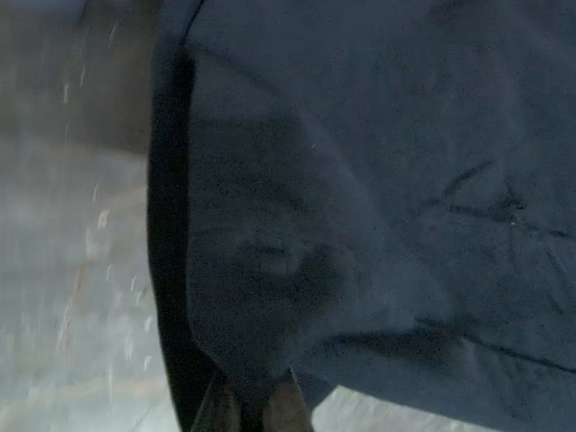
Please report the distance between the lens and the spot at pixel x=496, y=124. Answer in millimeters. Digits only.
335

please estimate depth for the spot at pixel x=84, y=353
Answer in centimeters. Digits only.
22.1

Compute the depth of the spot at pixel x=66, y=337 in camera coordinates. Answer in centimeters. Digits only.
21.7

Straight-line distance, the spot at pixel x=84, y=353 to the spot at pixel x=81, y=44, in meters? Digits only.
0.162

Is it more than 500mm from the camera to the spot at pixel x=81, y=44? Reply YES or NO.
NO

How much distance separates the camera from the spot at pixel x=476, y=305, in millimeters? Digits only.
303

